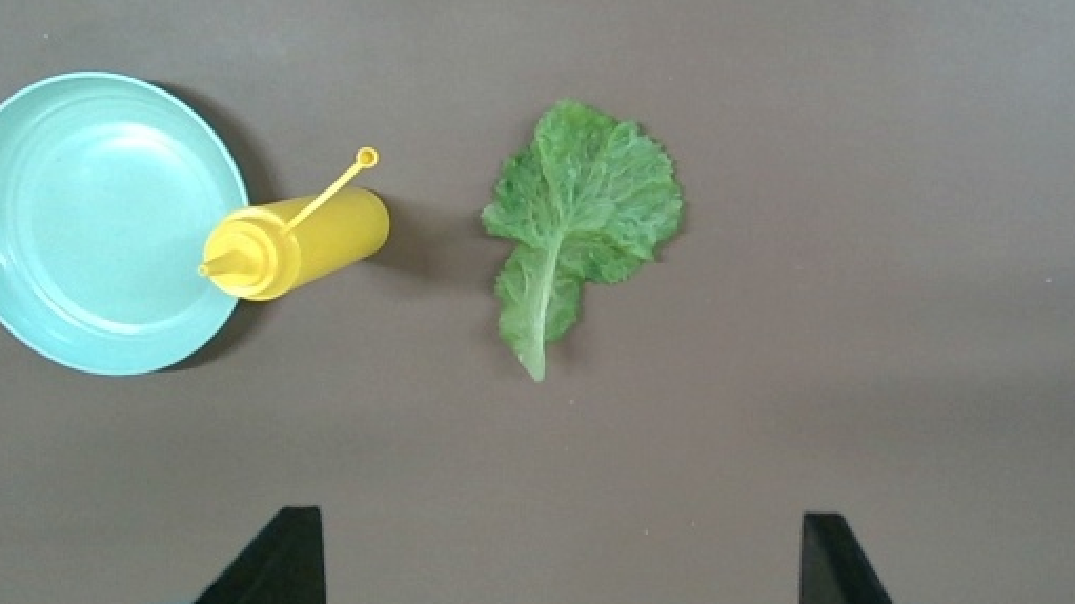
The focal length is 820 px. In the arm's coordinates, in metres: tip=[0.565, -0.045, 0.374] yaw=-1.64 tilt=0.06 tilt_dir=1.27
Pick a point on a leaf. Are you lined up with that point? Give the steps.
Leaf: pixel (587, 200)
Where the gripper would land: (634, 268)
Error right in the image ~ -0.028 m
Error up in the image ~ 0.045 m
Image right, in the arm's axes = (cos(yaw), sin(yaw)) = (cos(-1.64), sin(-1.64)) = (-0.069, -0.998)
Image up, in the arm's axes = (-sin(yaw), cos(yaw)) = (0.998, -0.069)
Move = error right * image right + error up * image up = -0.028 * (-0.069, -0.998) + 0.045 * (0.998, -0.069) = (0.047, 0.025) m
Target = tip + move = (0.565, -0.045) + (0.047, 0.025) = (0.612, -0.020) m
Length of the move = sqrt(0.047**2 + 0.025**2) = 0.053 m
Lined up (within 0.02 m)? 0.053 >= 0.02, so no
